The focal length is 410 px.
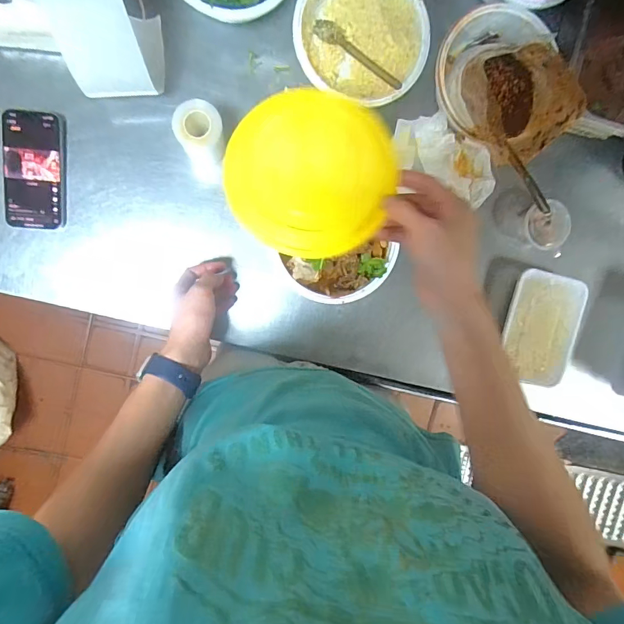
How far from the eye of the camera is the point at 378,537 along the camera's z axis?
24.6 cm

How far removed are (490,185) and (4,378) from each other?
1382 mm

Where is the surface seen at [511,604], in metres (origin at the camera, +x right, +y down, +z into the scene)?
(0.100, 0.147, 0.208)

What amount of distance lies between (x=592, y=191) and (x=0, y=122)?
82.6 centimetres

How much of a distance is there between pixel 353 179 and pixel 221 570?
1.089 ft

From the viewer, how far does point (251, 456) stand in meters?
0.280

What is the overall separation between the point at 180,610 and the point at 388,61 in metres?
0.591

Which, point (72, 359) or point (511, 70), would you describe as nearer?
point (511, 70)

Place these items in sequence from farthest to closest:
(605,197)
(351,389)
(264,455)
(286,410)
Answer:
1. (605,197)
2. (351,389)
3. (286,410)
4. (264,455)

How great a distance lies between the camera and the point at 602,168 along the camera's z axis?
623mm

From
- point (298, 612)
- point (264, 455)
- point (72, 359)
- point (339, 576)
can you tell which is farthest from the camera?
point (72, 359)

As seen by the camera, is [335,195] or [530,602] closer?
[530,602]

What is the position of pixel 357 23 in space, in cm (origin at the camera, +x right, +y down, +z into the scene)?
(6.0, -38.1, 54.6)

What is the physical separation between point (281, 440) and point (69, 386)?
53.70 inches

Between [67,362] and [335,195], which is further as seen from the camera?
[67,362]

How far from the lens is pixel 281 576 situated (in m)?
0.210

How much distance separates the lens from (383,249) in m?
0.554

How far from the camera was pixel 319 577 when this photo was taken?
0.710 feet

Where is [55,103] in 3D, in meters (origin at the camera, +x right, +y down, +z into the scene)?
(-0.325, -0.265, 0.525)

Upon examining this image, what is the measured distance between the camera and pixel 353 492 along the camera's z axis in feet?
0.925

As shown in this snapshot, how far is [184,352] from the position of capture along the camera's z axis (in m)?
0.429

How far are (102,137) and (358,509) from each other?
0.541m

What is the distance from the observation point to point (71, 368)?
1.383 metres
